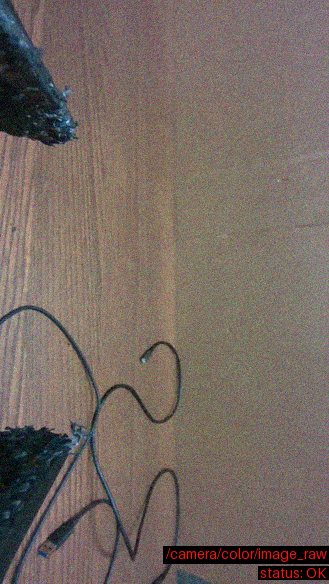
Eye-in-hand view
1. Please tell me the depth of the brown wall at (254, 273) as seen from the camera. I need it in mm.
578 millimeters
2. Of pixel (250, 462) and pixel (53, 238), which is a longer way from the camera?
pixel (250, 462)
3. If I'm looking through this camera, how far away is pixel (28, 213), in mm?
307 millimeters
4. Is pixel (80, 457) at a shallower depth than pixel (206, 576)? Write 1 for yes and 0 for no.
1
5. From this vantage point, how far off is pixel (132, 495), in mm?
447 millimeters
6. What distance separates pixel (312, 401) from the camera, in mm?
512 millimeters
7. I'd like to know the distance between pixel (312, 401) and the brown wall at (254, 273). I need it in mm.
251 millimeters
